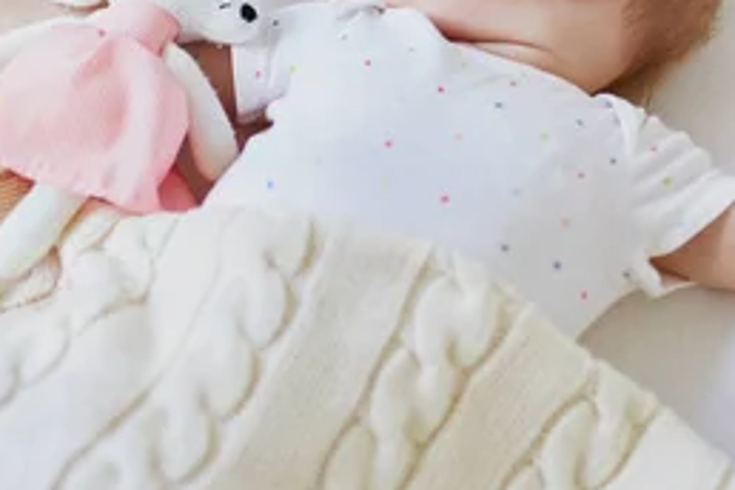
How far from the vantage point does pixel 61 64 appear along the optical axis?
0.77 meters

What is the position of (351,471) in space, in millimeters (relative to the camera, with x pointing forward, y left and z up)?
(679, 7, -104)

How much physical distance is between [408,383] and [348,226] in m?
0.08

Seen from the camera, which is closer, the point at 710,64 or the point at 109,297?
the point at 109,297

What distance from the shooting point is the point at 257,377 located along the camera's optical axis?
679 mm

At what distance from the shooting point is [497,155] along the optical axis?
0.82 meters

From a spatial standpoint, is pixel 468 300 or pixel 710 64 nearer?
pixel 468 300

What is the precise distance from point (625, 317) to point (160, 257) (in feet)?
0.94

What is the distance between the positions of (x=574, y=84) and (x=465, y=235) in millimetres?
159

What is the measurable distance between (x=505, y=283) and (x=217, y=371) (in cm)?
15

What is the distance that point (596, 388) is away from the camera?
716mm

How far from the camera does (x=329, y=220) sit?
71cm

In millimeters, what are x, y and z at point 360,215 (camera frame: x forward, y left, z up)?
(799, 4, 16)

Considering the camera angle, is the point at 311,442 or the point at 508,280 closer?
the point at 311,442

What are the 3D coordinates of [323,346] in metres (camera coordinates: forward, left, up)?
(0.69, 0.02, -0.05)

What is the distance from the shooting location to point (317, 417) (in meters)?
0.68

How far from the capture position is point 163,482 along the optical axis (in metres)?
0.66

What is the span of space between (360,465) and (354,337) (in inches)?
2.3

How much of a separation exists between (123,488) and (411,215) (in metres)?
0.23

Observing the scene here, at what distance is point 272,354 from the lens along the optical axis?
2.24 ft

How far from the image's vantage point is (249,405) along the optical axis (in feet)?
2.21
